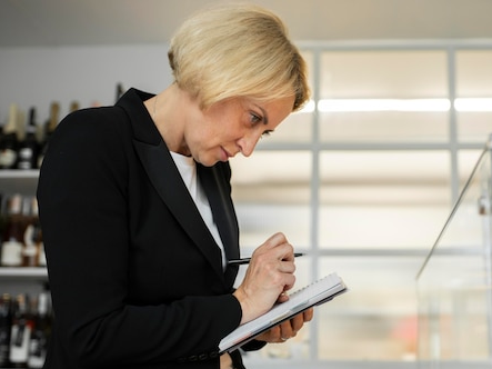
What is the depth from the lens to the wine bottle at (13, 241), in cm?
307.6
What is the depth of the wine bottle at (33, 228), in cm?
310.5
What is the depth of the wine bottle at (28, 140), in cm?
318.9
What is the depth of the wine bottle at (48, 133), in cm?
323.8
